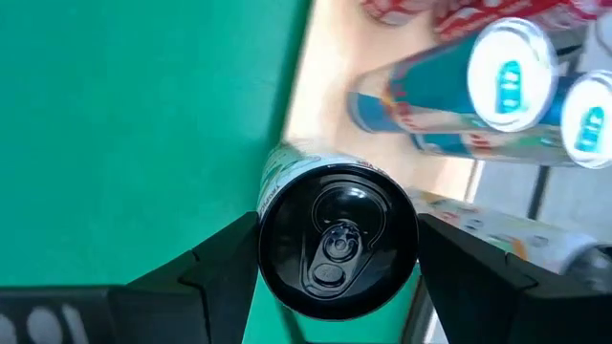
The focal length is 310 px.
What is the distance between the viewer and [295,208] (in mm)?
102

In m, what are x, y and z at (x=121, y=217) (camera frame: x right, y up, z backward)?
(-0.158, -0.037, -0.258)

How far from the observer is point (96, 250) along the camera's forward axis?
25.4 centimetres

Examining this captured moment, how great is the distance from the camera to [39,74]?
23.1cm

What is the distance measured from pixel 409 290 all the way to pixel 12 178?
0.388 metres

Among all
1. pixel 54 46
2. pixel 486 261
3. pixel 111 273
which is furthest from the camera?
pixel 111 273

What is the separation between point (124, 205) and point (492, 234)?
0.903 feet

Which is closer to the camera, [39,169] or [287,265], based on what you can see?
[287,265]

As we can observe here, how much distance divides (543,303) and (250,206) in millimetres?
260

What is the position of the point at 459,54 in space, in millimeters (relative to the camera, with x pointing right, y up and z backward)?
(75, 60, -154)

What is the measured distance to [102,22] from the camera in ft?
0.790

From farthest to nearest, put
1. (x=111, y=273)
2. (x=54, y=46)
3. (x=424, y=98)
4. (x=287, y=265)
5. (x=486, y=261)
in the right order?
(x=111, y=273), (x=54, y=46), (x=424, y=98), (x=287, y=265), (x=486, y=261)

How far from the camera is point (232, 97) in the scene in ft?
0.916

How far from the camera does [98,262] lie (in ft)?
0.838

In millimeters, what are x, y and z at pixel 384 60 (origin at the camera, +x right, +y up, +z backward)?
(66, 100, -271)

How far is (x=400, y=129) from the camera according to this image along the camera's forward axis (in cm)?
22.2

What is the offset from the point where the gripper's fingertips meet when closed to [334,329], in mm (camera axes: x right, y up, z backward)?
(16, -149, -223)

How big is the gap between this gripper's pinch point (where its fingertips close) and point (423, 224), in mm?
28

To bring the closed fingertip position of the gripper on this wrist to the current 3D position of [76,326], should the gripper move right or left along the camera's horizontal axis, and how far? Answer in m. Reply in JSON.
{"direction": "left", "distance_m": 0.036}

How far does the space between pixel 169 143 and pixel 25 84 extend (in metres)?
0.108

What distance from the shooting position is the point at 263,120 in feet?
0.952

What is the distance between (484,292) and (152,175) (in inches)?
10.34

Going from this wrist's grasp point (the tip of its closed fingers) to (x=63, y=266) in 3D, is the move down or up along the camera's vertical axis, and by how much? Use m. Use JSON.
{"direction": "down", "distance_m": 0.056}

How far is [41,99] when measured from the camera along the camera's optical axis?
0.233 metres

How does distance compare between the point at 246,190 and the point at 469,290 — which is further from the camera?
the point at 246,190

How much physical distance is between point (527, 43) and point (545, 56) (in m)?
0.013

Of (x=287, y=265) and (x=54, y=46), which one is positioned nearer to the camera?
(x=287, y=265)
